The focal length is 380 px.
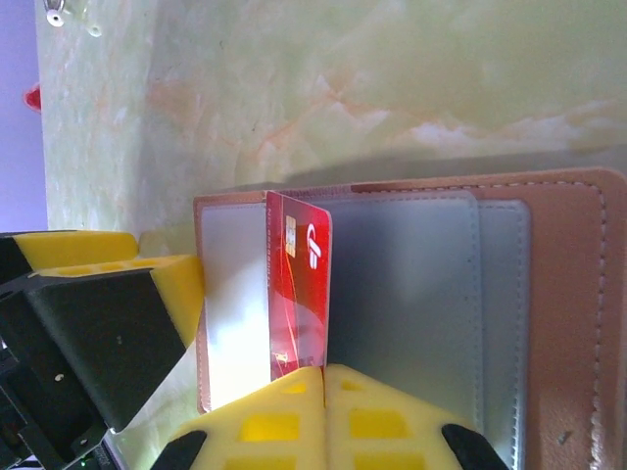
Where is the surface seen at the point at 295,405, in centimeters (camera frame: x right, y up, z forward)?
(-0.4, -3.2, 7.2)

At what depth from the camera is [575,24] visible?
69 millimetres

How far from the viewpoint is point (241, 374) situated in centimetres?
15.7

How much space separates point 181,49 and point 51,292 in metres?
0.127

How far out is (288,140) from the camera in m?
0.130

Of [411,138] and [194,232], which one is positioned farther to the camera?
[194,232]

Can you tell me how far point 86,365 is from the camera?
0.123 metres

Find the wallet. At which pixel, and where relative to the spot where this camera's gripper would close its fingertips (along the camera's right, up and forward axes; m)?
(557, 324), offset (0.046, 0.019, -0.018)

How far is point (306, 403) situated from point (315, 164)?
0.074 metres

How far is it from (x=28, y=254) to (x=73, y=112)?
0.193 metres

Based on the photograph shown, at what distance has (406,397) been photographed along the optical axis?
0.073 meters

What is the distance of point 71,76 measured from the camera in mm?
342

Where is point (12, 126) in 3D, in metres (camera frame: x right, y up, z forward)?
(-0.407, 0.146, 0.506)

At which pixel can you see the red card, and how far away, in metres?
(299, 285), 0.108 metres

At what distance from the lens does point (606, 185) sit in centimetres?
6.7

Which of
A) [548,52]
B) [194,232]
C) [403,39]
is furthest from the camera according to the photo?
[194,232]

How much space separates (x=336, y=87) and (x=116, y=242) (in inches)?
7.37

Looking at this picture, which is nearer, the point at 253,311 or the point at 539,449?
the point at 539,449

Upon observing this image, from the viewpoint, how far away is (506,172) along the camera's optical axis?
0.262 feet
